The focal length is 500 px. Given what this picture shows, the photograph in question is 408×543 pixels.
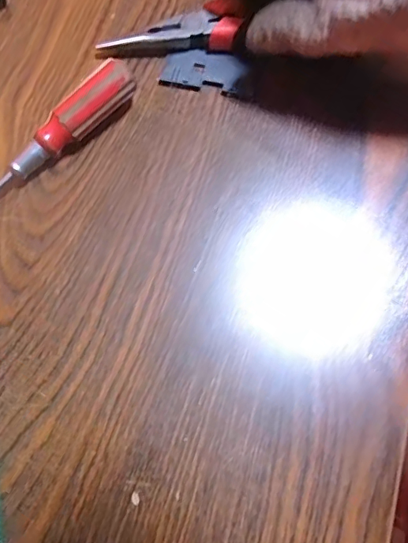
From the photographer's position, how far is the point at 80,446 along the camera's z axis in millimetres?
237

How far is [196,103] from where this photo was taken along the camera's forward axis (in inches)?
11.57

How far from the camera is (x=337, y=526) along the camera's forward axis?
230mm

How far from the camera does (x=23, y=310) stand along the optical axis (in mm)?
255

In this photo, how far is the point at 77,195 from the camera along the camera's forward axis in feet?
0.902

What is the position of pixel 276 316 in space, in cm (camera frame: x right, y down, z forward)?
(3.7, 2.3, 25.9)

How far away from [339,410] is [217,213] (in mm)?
118

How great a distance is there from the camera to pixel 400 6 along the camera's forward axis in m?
0.226

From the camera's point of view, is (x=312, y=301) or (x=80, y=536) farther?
(x=312, y=301)

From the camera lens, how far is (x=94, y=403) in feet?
0.795

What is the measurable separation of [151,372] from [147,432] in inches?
1.12

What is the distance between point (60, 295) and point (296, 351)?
124mm

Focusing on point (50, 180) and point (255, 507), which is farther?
point (50, 180)

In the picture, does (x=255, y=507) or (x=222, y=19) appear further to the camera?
(x=222, y=19)

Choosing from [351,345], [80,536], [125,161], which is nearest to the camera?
[80,536]

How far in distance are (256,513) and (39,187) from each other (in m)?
0.201

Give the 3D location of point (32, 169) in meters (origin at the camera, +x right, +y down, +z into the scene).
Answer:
(-0.094, -0.056, 0.268)

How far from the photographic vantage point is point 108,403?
24.3cm

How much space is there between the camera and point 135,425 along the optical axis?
9.45 inches

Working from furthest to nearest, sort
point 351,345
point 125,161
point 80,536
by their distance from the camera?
point 125,161 → point 351,345 → point 80,536

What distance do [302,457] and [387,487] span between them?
1.57 inches

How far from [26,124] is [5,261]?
8.5 cm

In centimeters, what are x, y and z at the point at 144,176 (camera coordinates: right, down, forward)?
(-3.4, -5.3, 28.0)
